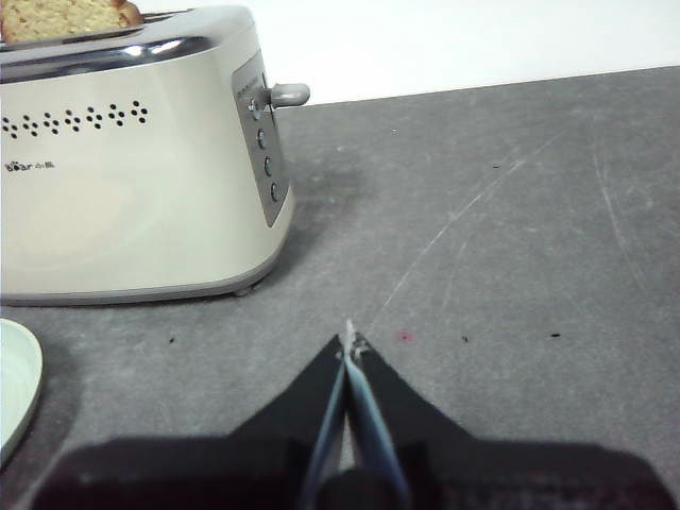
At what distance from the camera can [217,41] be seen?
27.5 centimetres

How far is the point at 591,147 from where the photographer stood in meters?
0.50

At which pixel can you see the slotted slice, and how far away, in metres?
(64, 17), 0.327 metres

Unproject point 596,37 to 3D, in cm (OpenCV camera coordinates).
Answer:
(34.2, -29.8, 66.3)

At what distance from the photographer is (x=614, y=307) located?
0.30 metres

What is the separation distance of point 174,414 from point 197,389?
1.9 cm

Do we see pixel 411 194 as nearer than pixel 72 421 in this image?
No

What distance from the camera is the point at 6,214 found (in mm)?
315

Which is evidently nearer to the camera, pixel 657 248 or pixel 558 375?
pixel 558 375

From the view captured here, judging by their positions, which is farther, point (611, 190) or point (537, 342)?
point (611, 190)

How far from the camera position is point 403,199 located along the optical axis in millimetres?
458

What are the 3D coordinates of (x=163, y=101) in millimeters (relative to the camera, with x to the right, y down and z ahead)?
(-104, -86, 270)

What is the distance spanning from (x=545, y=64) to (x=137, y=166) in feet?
2.00

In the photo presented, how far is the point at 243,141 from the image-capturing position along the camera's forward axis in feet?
1.02

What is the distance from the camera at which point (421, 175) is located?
0.49m

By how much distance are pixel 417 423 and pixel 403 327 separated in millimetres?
229

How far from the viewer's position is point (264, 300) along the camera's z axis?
35.3 centimetres

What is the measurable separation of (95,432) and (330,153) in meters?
0.40
